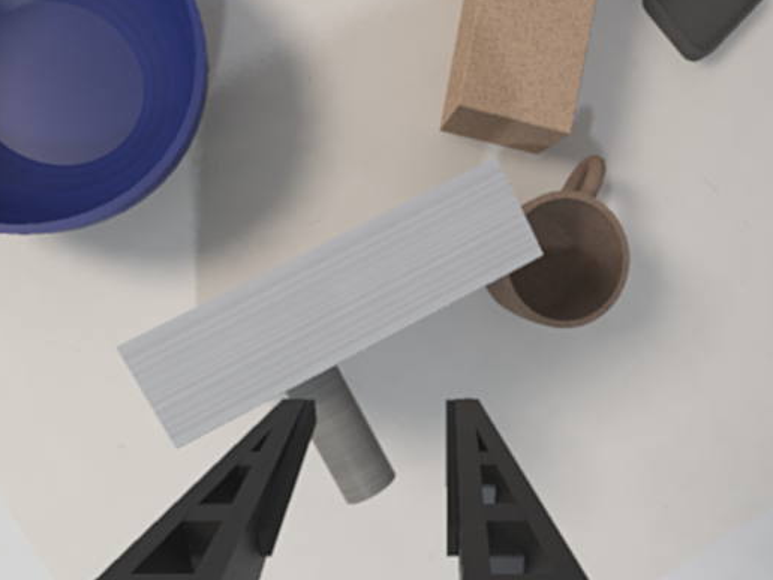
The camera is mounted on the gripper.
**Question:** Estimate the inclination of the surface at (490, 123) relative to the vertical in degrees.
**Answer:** 0 degrees

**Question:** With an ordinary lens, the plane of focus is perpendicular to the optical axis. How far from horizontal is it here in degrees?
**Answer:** 6 degrees

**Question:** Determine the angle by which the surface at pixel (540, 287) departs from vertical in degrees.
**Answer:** 90 degrees

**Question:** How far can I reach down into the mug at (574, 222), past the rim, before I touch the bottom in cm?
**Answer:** 5.3cm

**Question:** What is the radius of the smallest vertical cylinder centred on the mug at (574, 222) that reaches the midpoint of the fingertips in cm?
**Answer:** 12.6cm

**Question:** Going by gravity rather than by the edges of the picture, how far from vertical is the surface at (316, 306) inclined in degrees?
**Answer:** 90 degrees

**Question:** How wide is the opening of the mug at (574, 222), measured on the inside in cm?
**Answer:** 6.6cm

